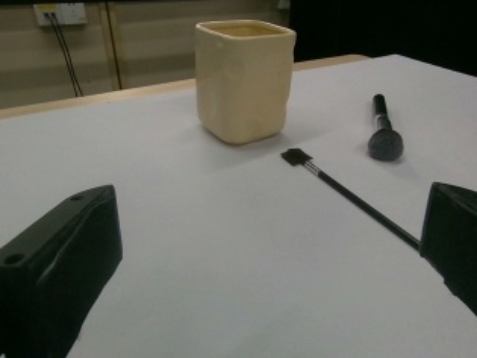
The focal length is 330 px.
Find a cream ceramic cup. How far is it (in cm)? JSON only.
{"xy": [243, 47], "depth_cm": 28.5}
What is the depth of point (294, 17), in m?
1.378
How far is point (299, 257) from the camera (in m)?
0.224
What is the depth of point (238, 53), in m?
0.287
